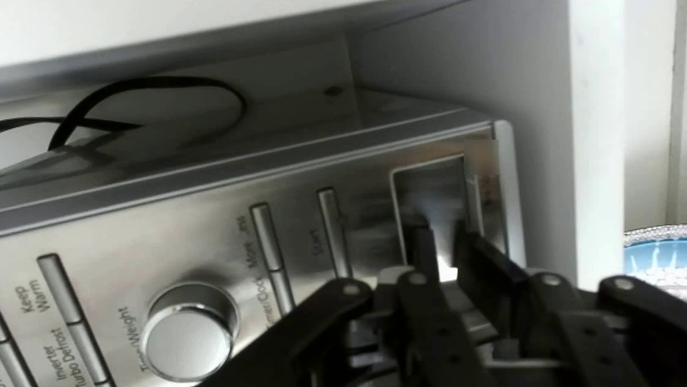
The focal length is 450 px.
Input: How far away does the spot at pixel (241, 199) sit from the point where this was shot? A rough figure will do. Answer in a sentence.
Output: The camera is 14 centimeters from the spot at pixel (241, 199).
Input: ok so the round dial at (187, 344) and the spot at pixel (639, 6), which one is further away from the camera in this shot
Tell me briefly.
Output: Probably the spot at pixel (639, 6).
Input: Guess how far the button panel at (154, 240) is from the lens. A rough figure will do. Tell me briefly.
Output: 14 centimeters, roughly.
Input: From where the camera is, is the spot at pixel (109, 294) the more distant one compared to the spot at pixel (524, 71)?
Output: No
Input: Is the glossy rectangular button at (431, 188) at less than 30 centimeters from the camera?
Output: Yes
